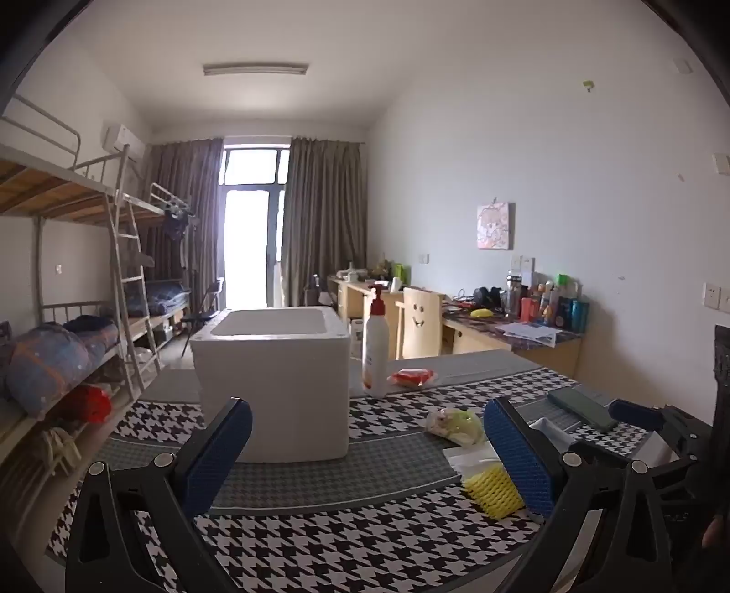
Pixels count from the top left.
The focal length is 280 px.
Depth of point column 150, row 216 from the viewer? Report lengths in m. Roughly is fine.
=> 2.0m
Find the depth of point column 555, row 136. Report lengths in m. Roughly is fine.
=> 1.0m
Ranking point column 539, row 285 and point column 373, row 522 by distance from the camera, which comes out farther?
=> Point column 539, row 285
Estimate the true distance between point column 555, row 136 and point column 539, row 285. Report lengths in m. Roughly is fine.
=> 0.8m
